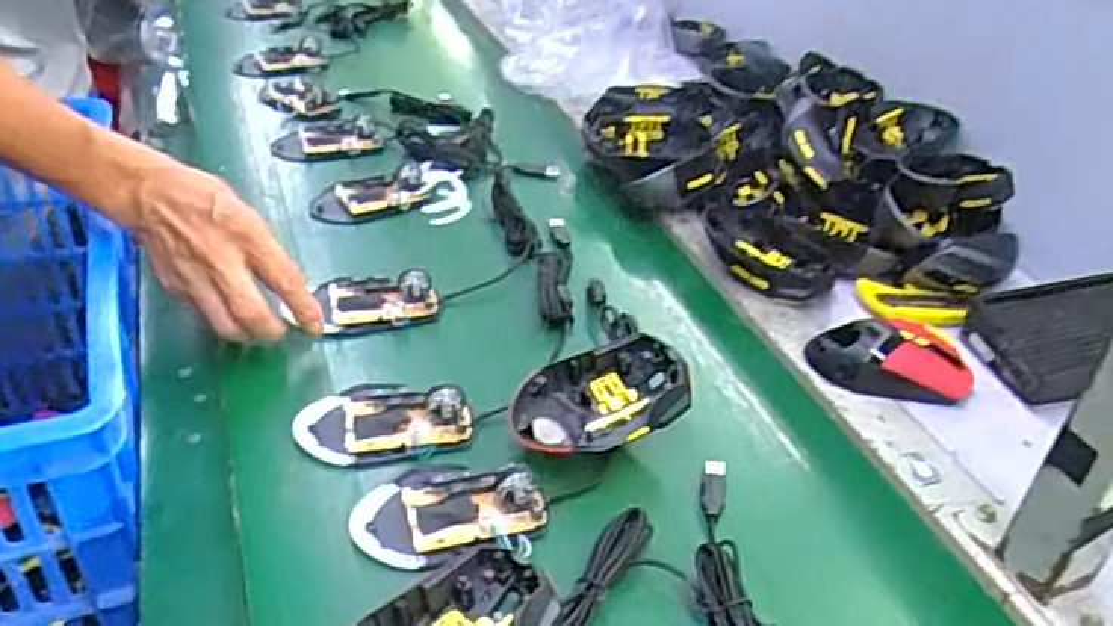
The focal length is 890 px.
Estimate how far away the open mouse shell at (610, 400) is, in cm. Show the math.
Endpoints: (510, 430), (688, 367)
Real size ≈ 12.4 cm
Size in pixels = sqrt((688 - 510)^2 + (430 - 367)^2) = 189 px
Depth = focal length * real size / size in pixels = 890 * 12.4 / 189 = 58.4 cm
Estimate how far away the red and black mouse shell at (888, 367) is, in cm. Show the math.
Endpoints: (802, 350), (972, 373)
Real size ≈ 12.6 cm
Size in pixels = sqrt((972 - 802)^2 + (373 - 350)^2) = 172 px
Depth = focal length * real size / size in pixels = 890 * 12.6 / 172 = 65.2 cm
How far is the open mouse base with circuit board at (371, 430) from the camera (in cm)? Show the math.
Endpoints: (291, 434), (472, 412)
Real size ≈ 11.9 cm
Size in pixels = sqrt((472 - 291)^2 + (434 - 412)^2) = 182 px
Depth = focal length * real size / size in pixels = 890 * 11.9 / 182 = 58.2 cm
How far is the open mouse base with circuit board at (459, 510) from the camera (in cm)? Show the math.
Endpoints: (352, 542), (534, 478)
Real size ≈ 11.3 cm
Size in pixels = sqrt((534 - 352)^2 + (542 - 478)^2) = 193 px
Depth = focal length * real size / size in pixels = 890 * 11.3 / 193 = 52.1 cm
